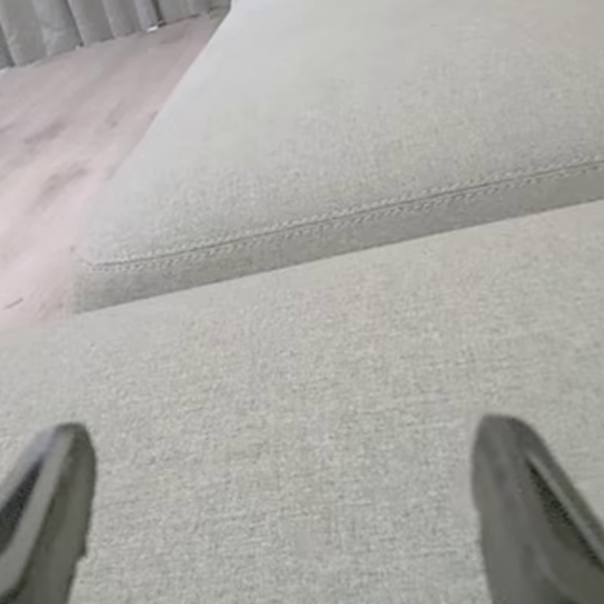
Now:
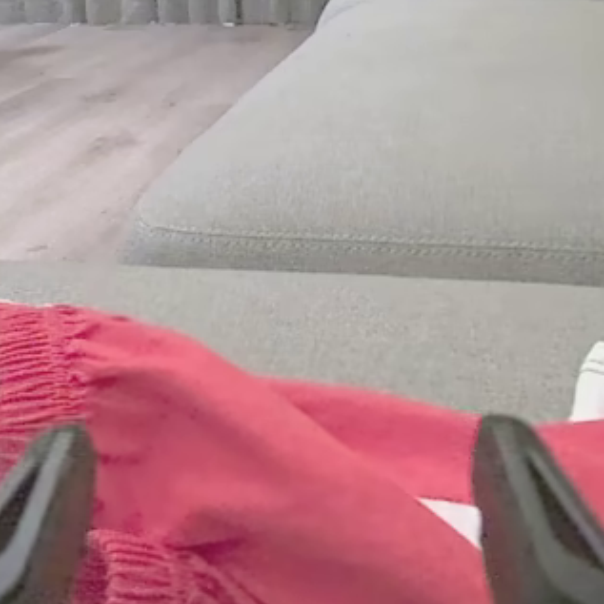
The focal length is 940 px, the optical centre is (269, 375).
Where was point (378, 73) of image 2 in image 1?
[288, 45]
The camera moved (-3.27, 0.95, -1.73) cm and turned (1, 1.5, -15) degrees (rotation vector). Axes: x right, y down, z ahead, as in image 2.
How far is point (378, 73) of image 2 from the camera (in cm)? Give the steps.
In image 1: (288, 45)
Lens distortion: small
Without the rotation = (288, 45) rotated by (-1, -1.5, 15) degrees = (346, 76)
Parallax in x = 346 − 378 = -32 px
Pixels from centre = 346 − 269 = 77 px
Depth = (focal length × move right − pixels from centre × move ahead) ÷ parallax = (940 × (-3.27) − 77 × (-1.73)) ÷ (-32) = (-3073.8 − (-133.21)) ÷ (-32) = -2940.59 ÷ (-32) = 91.9 cm
